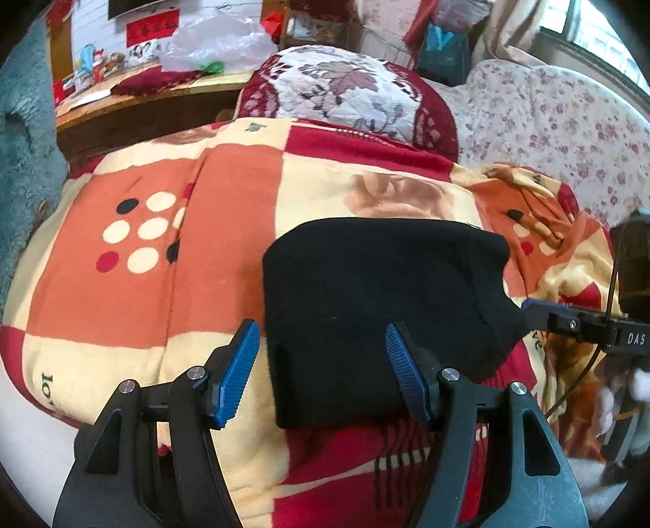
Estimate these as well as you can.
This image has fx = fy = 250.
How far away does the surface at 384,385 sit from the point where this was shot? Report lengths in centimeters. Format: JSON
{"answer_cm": 13.1}
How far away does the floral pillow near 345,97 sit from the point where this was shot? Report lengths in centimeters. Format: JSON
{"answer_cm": 43.0}
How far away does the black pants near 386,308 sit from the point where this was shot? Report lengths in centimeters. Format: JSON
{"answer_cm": 15.8}
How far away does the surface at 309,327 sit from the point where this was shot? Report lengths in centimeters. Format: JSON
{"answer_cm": 14.9}
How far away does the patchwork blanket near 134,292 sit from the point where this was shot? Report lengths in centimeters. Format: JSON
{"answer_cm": 17.8}
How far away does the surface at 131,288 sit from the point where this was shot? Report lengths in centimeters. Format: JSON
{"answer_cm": 17.9}
